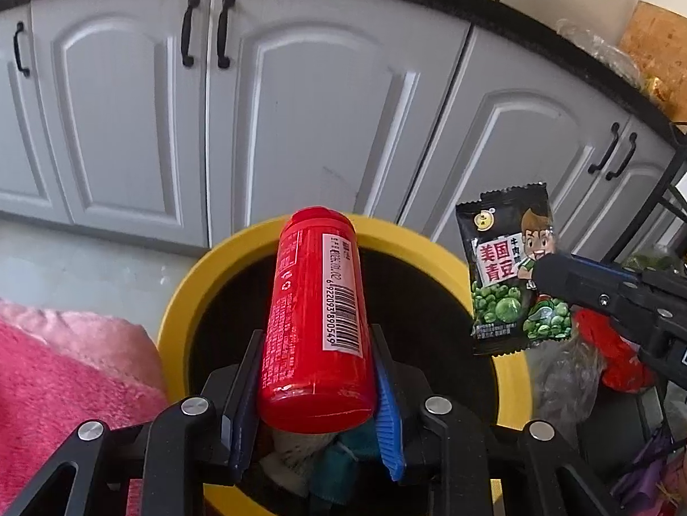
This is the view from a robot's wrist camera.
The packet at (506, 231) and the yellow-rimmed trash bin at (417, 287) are 175 millimeters apart.
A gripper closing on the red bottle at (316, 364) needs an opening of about 31 millimeters.
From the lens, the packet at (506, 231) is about 147 millimeters away.
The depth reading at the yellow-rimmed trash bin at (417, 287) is 318 millimeters.
